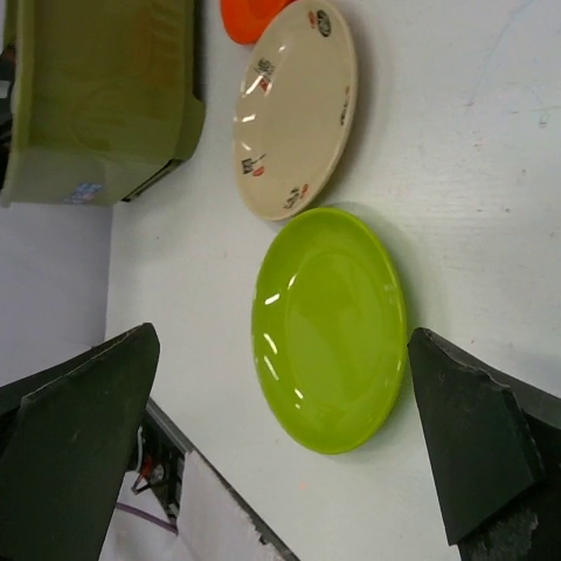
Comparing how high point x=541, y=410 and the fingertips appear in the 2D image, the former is lower.
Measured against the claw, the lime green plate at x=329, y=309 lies right.
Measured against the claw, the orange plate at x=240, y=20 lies left.
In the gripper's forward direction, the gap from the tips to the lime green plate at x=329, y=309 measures 9.4 cm.
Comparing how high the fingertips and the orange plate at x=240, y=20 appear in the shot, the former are lower.
